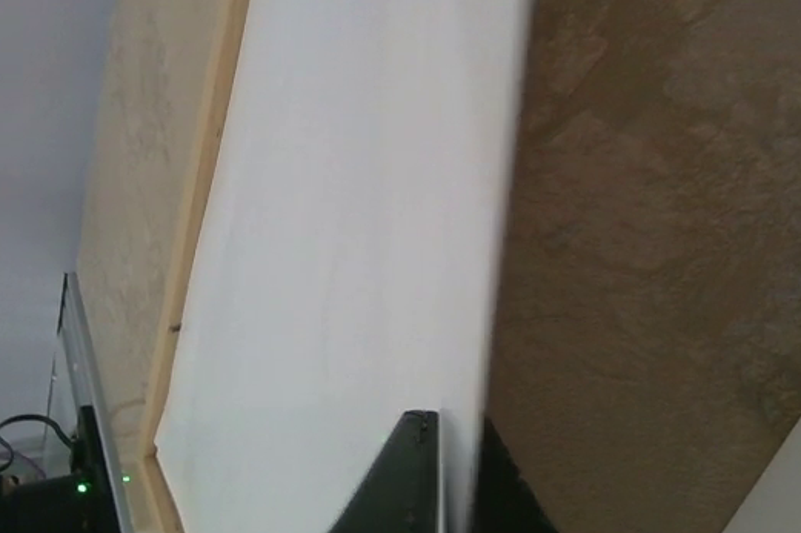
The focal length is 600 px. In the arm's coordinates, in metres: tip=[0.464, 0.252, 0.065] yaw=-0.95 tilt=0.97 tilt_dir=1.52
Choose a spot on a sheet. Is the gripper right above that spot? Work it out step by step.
Sheet: at (349, 206)
Going straight down, the gripper lands at: (629, 401)
Offset right in the picture ≈ -0.109 m
Offset up in the picture ≈ 0.052 m
Picture right, in the arm's axes = (cos(yaw), sin(yaw)) = (cos(-0.95), sin(-0.95)) = (0.582, -0.813)
Picture up, in the arm's axes = (-sin(yaw), cos(yaw)) = (0.813, 0.582)
Move = offset right × picture right + offset up × picture up = -0.109 × (0.582, -0.813) + 0.052 × (0.813, 0.582) = (-0.021, 0.119) m
Goal = tip + move = (0.464, 0.252) + (-0.021, 0.119) = (0.443, 0.371) m
Distance to move = √((-0.021)² + 0.119²) = 0.121 m
Lined up (within 0.02 m)? 0.121 ≥ 0.02, so no
